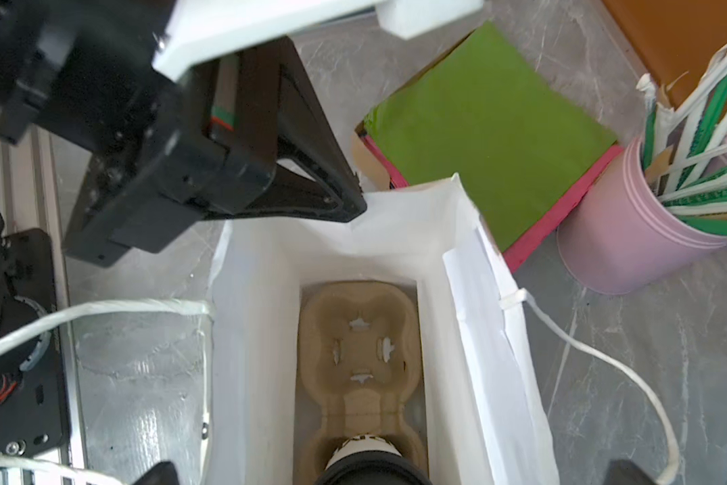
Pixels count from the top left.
Input: If the bag seen at (x=490, y=412) were pushed sideways toward the image's nearest edge, would it go right or left?
Output: right
Input: If the gripper moved sideways into the pink cup seen at (x=621, y=238), which side of the gripper, left or right, would lead into the contact, as the camera sees it?
Output: right
Input: Which of the gripper's sides, left or right, faces away from the pink cup seen at (x=621, y=238) from the wrist camera's view?
Output: left
